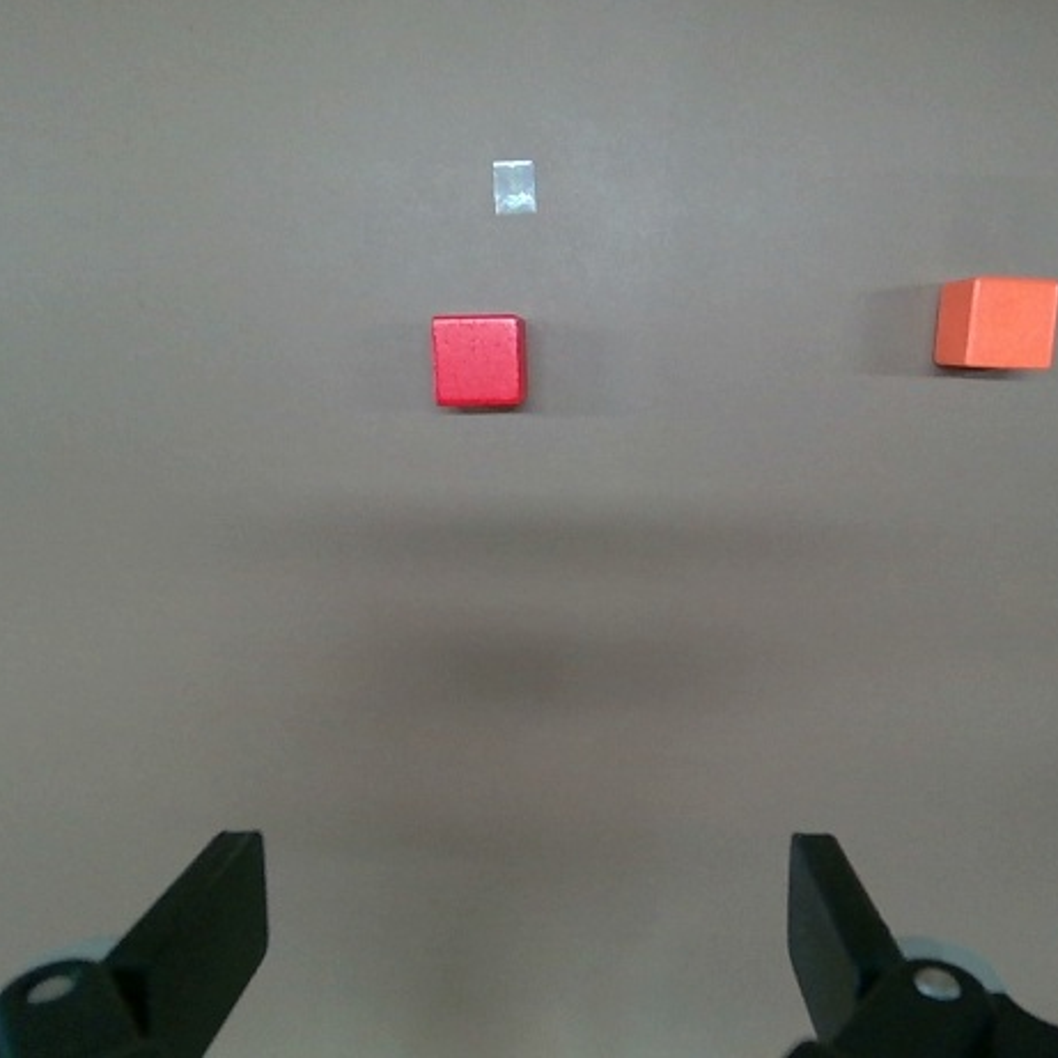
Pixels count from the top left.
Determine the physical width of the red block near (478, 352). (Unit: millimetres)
50 millimetres
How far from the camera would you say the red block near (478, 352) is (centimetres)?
49.4 centimetres
